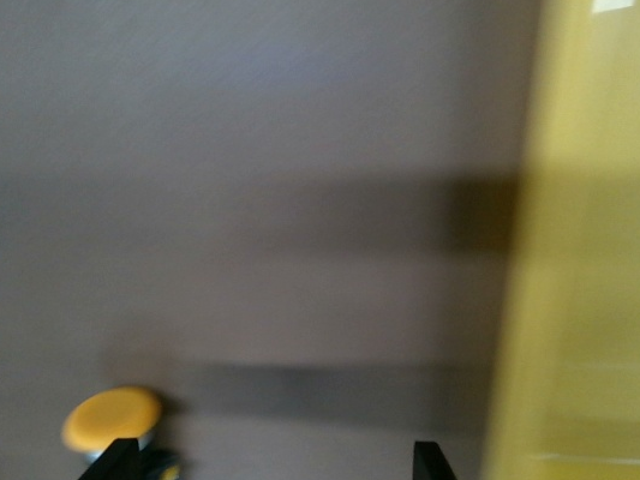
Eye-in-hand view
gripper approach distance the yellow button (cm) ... 4.7
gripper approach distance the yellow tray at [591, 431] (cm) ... 4.0
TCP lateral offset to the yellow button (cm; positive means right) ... -7.6
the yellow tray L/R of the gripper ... right
